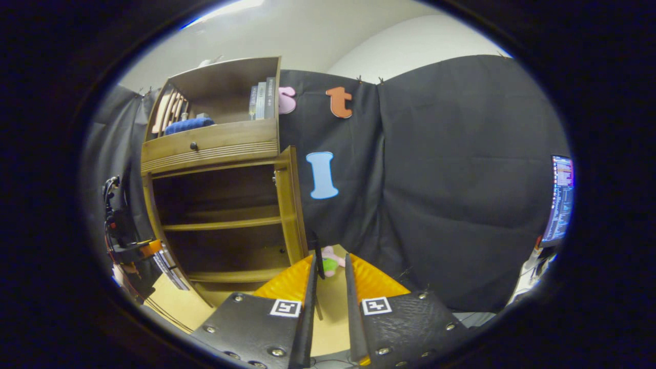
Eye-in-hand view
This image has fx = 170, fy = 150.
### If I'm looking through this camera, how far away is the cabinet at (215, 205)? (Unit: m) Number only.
0.678

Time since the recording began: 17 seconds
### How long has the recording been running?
The recording has been running for 17 seconds.

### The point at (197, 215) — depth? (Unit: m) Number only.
0.574

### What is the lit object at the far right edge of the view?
A screen

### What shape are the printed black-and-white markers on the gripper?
Square

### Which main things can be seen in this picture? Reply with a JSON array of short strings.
["wooden cabinet", "books", "black curtain", "letter decorations", "gripper fingers", "screen"]

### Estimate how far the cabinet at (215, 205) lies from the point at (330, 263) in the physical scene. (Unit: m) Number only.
0.640

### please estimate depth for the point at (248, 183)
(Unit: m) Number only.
0.733

